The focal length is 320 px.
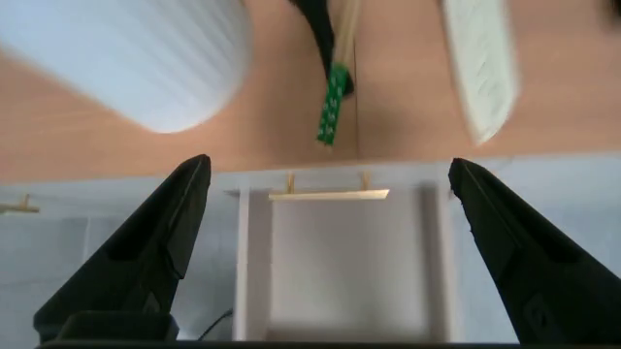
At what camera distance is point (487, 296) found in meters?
0.857

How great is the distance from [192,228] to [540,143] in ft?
0.818

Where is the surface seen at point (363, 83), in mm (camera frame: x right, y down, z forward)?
(46, -75, 269)

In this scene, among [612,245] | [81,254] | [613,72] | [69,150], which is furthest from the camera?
[81,254]

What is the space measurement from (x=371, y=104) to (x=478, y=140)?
0.288 ft

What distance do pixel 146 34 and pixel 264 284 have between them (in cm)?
52.1

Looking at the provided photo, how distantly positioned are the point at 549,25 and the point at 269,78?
0.234m

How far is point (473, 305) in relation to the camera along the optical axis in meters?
0.862

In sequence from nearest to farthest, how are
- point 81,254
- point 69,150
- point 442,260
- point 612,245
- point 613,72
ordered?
point 613,72, point 69,150, point 442,260, point 612,245, point 81,254

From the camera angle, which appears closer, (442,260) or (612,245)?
(442,260)

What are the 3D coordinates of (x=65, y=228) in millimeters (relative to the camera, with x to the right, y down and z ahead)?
(-836, 193, 1076)

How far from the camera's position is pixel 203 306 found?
1.046m

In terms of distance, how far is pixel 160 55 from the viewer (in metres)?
0.225

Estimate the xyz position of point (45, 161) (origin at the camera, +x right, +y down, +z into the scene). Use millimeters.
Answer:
(-275, -11, 327)

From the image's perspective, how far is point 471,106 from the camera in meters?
0.240

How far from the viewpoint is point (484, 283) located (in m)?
0.867

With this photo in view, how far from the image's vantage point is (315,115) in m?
0.272

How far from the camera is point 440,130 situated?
24.8 cm

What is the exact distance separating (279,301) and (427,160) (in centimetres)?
52.2

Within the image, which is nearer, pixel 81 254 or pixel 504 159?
pixel 504 159

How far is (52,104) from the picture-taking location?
1.135 feet

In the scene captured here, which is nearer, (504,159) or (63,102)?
(504,159)

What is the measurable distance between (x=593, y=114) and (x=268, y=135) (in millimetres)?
249
